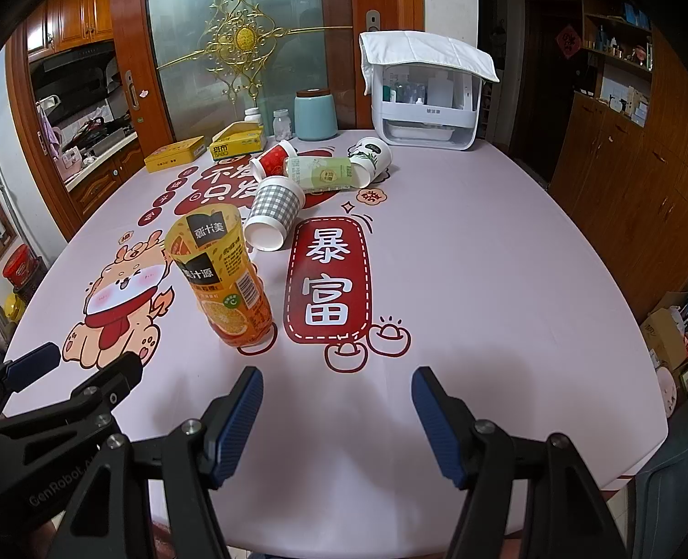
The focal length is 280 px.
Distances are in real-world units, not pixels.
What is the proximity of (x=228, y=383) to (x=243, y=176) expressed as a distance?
0.444 meters

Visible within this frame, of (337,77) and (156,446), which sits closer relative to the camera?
(156,446)

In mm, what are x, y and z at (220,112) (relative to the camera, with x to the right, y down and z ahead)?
(-382, -533, 704)

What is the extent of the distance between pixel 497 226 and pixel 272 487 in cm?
45.3

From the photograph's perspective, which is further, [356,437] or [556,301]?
[556,301]

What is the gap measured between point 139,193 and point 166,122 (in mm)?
315

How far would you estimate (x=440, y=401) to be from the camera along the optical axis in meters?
0.088

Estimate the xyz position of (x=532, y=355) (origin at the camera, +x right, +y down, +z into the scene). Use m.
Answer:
(0.201, 0.077, 0.240)

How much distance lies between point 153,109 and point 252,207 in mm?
742

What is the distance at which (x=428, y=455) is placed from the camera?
18.4 centimetres

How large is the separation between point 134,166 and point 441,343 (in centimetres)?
205.9

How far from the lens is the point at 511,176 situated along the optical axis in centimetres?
53.7

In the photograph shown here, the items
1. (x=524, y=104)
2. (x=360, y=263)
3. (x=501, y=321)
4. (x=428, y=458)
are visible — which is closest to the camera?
(x=428, y=458)

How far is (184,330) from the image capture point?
272 mm

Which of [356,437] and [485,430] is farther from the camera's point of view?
[356,437]

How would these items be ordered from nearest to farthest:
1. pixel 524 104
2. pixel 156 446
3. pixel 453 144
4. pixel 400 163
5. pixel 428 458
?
pixel 156 446
pixel 428 458
pixel 400 163
pixel 453 144
pixel 524 104

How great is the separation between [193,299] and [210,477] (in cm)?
28.6

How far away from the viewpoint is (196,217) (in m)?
0.207

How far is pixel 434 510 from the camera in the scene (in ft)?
0.494

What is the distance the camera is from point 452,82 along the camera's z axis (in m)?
0.500

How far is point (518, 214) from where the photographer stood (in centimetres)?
42.2

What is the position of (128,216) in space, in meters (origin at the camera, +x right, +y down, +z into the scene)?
(-0.479, -0.152, 0.478)

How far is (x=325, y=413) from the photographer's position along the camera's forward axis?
0.699 ft
